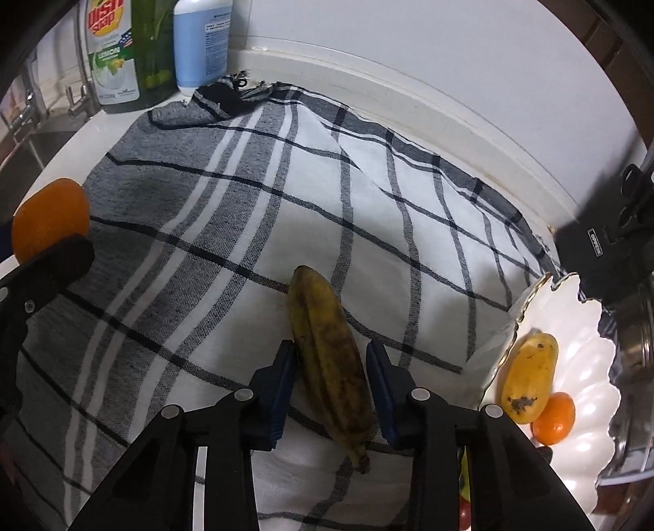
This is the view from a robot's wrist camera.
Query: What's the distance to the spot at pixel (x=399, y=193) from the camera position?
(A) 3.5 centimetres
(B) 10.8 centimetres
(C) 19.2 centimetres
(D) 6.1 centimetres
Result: C
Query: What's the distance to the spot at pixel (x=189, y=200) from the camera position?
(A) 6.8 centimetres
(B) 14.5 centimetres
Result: B
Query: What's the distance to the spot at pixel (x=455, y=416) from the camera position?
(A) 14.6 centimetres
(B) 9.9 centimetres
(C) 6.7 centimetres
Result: C
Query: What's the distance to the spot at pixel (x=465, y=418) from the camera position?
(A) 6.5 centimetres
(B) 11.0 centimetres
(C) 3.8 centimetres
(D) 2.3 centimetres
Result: A
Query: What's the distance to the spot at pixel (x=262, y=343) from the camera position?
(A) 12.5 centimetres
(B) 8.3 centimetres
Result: A
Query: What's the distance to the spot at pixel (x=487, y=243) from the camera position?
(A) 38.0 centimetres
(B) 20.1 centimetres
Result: B
